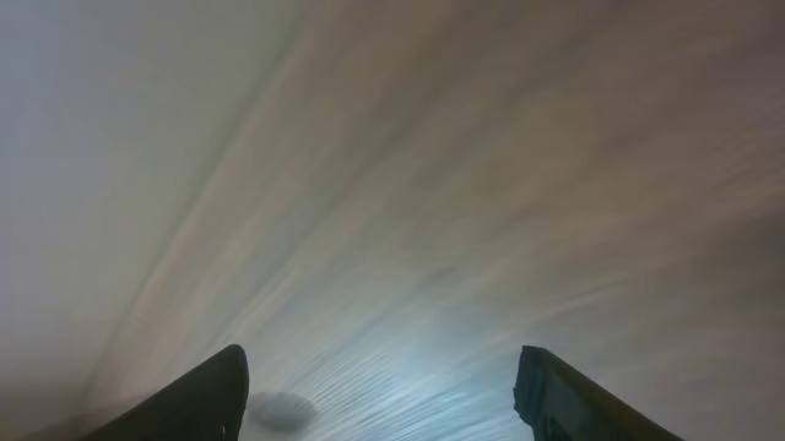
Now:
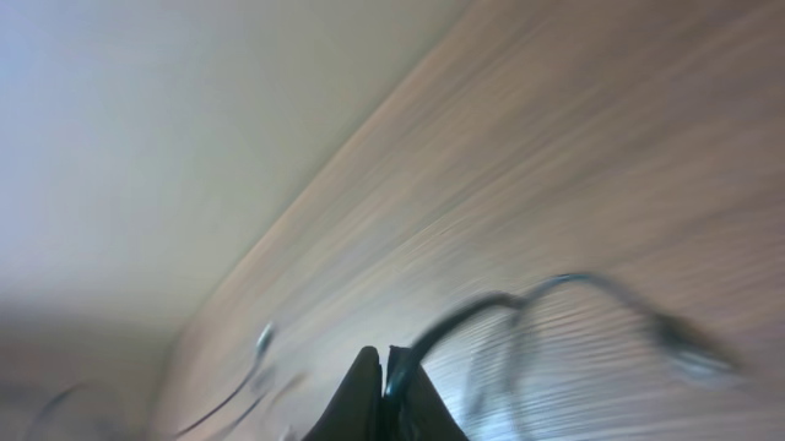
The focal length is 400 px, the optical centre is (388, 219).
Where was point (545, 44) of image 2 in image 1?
out of view
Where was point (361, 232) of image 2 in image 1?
[307, 189]
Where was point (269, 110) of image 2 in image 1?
[165, 65]
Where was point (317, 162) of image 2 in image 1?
[237, 127]
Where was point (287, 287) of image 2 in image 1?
[225, 276]
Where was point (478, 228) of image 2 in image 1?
[462, 143]
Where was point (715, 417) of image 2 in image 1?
out of view
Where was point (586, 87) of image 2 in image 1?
out of view
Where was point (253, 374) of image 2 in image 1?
hidden
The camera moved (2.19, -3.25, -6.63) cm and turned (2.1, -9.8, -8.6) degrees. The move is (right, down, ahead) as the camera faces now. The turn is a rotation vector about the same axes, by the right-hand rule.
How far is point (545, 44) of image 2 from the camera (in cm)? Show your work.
In image 1: out of view, so can't triangulate
Depth by eye ≈ 30.4 cm
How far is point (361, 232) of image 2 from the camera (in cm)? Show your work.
In image 1: (307, 189)
Lens distortion: small
Corrected for the turn = (307, 189) rotated by (-2.1, 9.8, 8.6) degrees = (381, 198)
Disparity in y = 198 - 232 = -34 px
Pixels from centre = 198 - 219 = -21 px
Depth = (focal length · move down - pixels from centre · move ahead) / disparity = (400 · (-3.25) - (-21) · (-6.63)) / (-34) = (-1300 - 139.23) / (-34) = -1439.23 / (-34) = 42.3 cm
